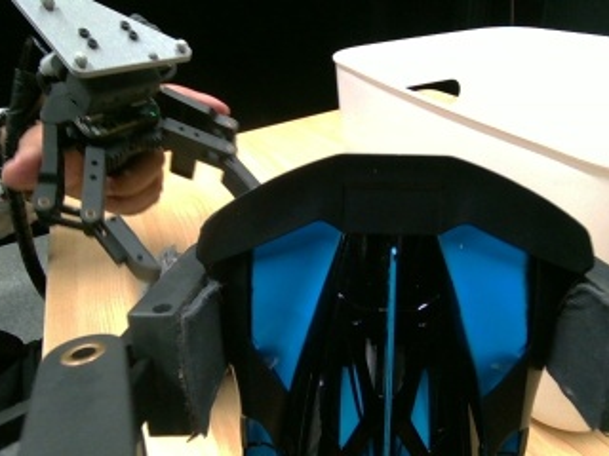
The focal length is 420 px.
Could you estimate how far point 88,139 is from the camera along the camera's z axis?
0.819ft

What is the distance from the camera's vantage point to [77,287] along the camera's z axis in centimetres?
34.6

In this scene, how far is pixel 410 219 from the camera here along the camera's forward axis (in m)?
0.067

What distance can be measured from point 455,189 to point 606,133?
11.87 inches

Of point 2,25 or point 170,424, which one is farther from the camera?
point 2,25

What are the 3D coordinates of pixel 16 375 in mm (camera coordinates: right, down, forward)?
(-223, 115, 341)

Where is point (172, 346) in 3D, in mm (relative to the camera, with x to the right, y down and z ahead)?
(-21, 19, 68)

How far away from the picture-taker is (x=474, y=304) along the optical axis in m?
0.074

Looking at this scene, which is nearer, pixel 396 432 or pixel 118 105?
pixel 396 432

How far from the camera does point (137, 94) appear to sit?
242mm

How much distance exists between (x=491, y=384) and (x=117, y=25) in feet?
0.781

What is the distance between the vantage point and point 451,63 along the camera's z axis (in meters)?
0.331

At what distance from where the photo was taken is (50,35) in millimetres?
207

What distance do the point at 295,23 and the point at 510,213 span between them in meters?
1.344

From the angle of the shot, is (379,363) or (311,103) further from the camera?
(311,103)

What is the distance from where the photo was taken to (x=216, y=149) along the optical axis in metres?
0.282

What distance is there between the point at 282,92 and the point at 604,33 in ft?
3.420

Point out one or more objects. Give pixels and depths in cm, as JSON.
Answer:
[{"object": "black-and-blue clip", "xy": [387, 314], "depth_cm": 7.8}]
